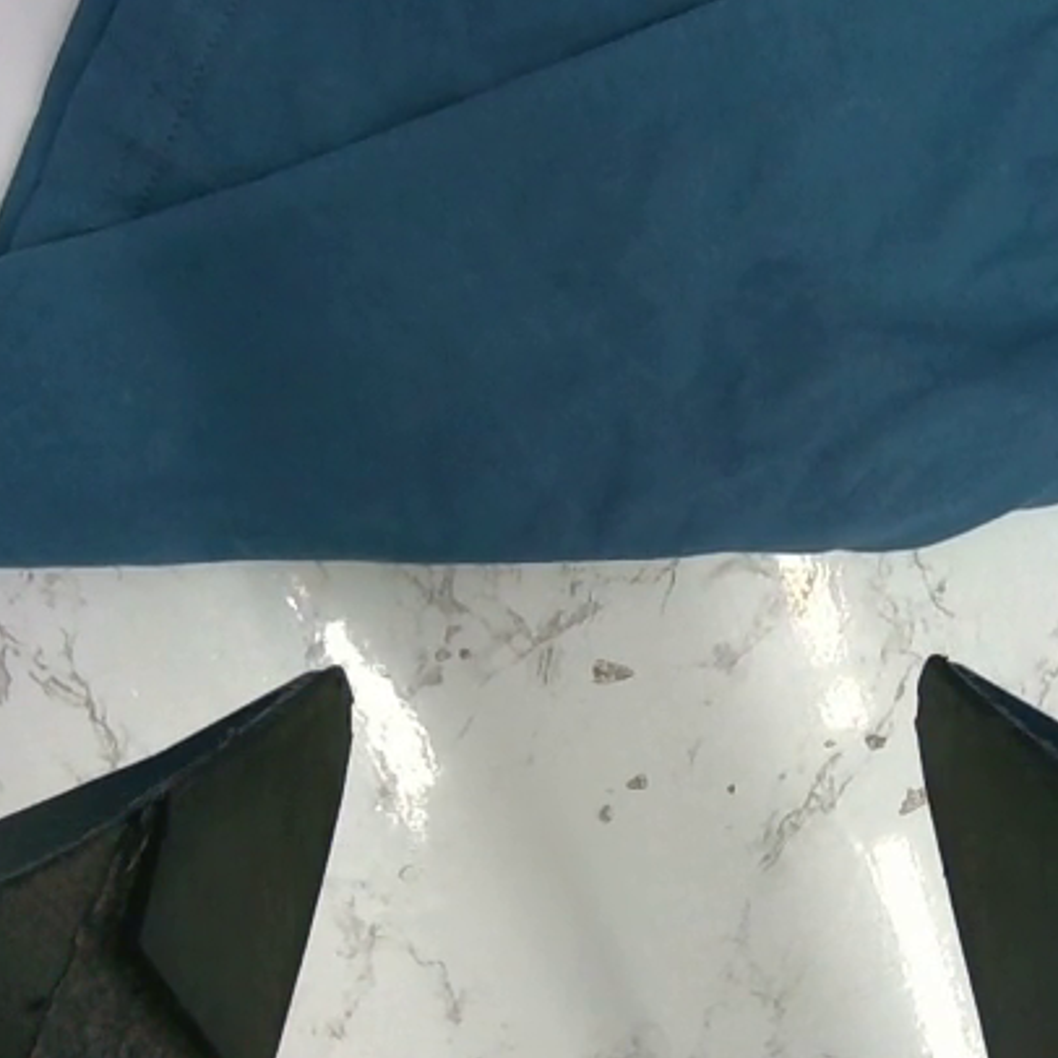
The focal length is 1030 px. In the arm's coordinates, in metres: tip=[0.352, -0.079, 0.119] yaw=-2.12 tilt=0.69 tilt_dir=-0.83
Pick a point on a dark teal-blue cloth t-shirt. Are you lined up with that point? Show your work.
Dark teal-blue cloth t-shirt: at (449, 246)
Going straight down, the gripper lands at: (543, 555)
Offset right in the picture: about -0.019 m
Offset up in the picture: about 0.069 m
Picture right, in the arm's axes = (cos(yaw), sin(yaw)) = (cos(-2.12), sin(-2.12)) = (-0.522, -0.853)
Picture up, in the arm's axes = (-sin(yaw), cos(yaw)) = (0.853, -0.522)
Move = offset right * picture right + offset up * picture up = -0.019 * (-0.522, -0.853) + 0.069 * (0.853, -0.522) = (0.069, -0.020) m
New position = tip + move = (0.352, -0.079) + (0.069, -0.020) = (0.421, -0.099) m
Distance to move = sqrt(0.069^2 + (-0.020)^2) = 0.072 m
Lined up (within 0.02 m)? 0.072 >= 0.02, so no
